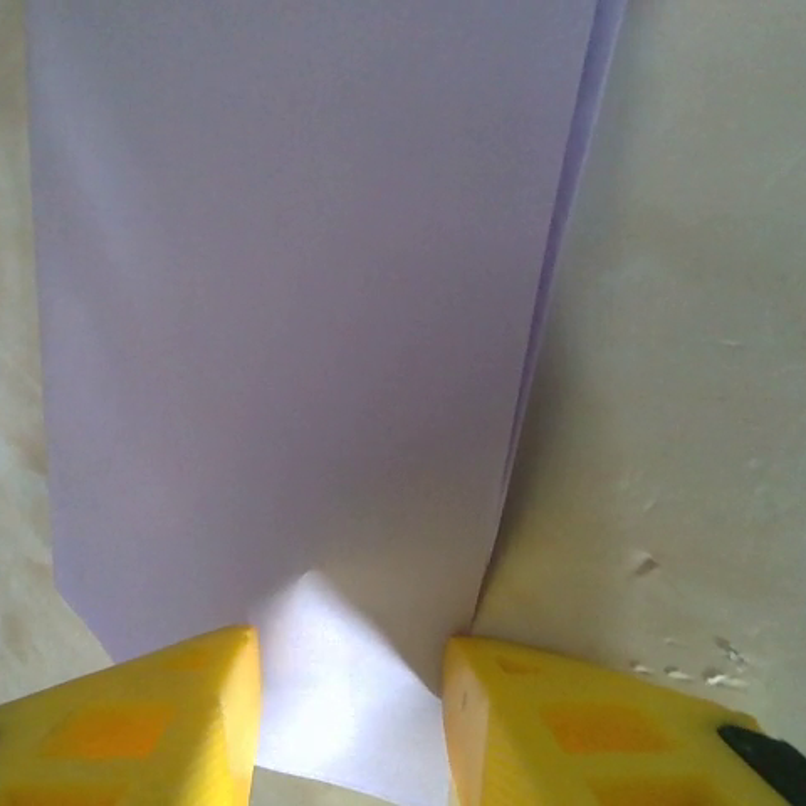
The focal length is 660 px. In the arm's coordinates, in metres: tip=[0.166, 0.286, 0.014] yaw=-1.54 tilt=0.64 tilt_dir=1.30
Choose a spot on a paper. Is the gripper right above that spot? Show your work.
Paper: at (296, 193)
Going straight down, the gripper lands at: (380, 640)
Offset right in the picture ≈ -0.014 m
Offset up in the picture ≈ 0.062 m
Picture right, in the arm's axes = (cos(yaw), sin(yaw)) = (cos(-1.54), sin(-1.54)) = (0.031, -1.000)
Picture up, in the arm's axes = (-sin(yaw), cos(yaw)) = (1.000, 0.031)
Move = offset right × picture right + offset up × picture up = -0.014 × (0.031, -1.000) + 0.062 × (1.000, 0.031) = (0.062, 0.016) m
Goal = tip + move = (0.166, 0.286) + (0.062, 0.016) = (0.228, 0.302) m
Distance to move = √(0.062² + 0.016²) = 0.064 m
Lined up (within 0.02 m)? 0.064 ≥ 0.02, so no
